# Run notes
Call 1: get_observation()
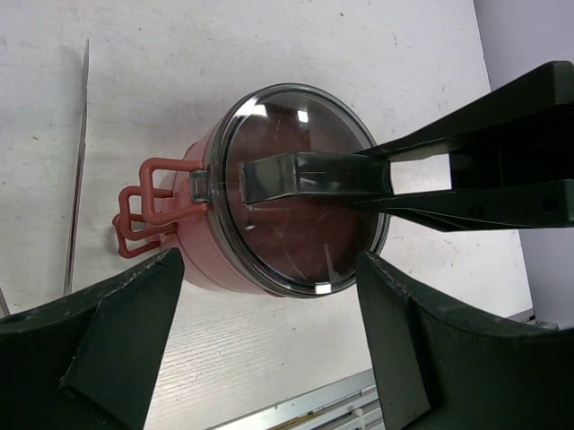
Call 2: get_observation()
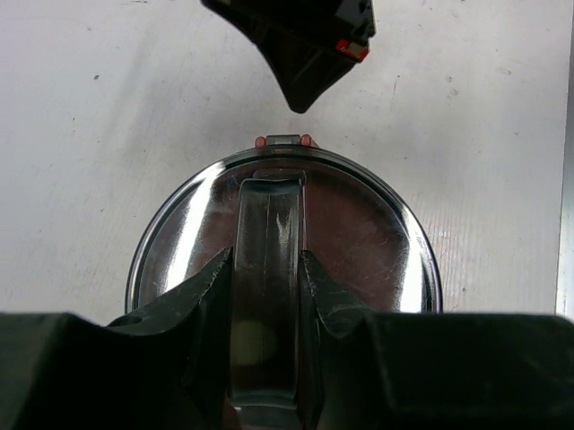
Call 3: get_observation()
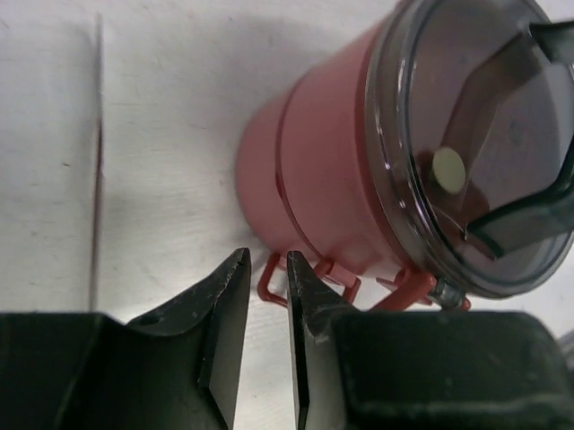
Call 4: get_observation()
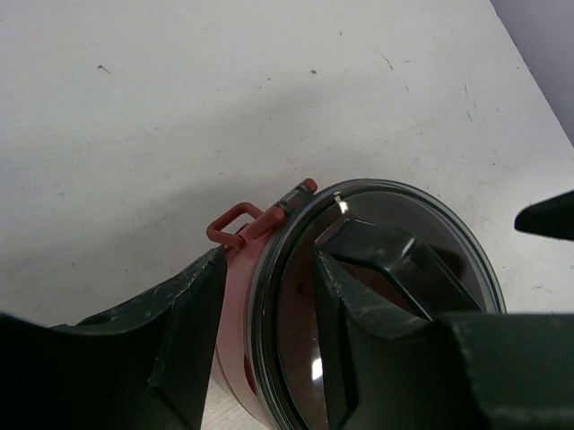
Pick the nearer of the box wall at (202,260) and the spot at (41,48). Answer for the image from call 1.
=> the box wall at (202,260)
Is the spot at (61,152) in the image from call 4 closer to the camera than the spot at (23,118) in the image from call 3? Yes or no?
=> no
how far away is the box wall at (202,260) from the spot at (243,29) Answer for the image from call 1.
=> ~295 millimetres
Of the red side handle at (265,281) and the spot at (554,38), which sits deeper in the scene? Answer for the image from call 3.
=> the red side handle at (265,281)
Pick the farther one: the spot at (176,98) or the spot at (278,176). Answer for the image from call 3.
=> the spot at (176,98)
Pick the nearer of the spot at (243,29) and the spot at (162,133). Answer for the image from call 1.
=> the spot at (162,133)
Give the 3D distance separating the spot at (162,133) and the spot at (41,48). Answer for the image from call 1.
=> ~116 millimetres
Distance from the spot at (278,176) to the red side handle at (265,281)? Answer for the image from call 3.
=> ~88 millimetres
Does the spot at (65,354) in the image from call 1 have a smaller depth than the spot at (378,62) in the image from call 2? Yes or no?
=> yes
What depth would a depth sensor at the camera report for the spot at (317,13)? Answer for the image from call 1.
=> ~473 millimetres
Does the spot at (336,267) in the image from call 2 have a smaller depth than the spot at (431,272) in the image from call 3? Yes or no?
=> no
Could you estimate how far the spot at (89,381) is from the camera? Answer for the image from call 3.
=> ~39 millimetres
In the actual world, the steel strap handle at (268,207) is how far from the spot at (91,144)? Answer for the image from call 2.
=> ~313 millimetres
